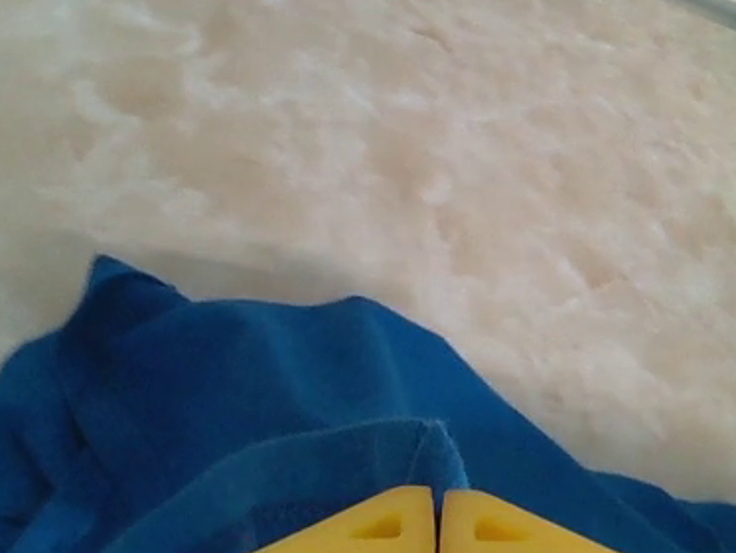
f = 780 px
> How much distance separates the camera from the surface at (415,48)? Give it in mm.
446 mm
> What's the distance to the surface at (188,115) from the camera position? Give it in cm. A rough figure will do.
37 cm
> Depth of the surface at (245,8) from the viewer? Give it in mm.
405 mm
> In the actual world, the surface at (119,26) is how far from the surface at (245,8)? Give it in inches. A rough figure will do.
3 in
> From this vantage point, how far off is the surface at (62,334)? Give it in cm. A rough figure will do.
30 cm
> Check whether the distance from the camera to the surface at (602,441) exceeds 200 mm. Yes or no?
yes
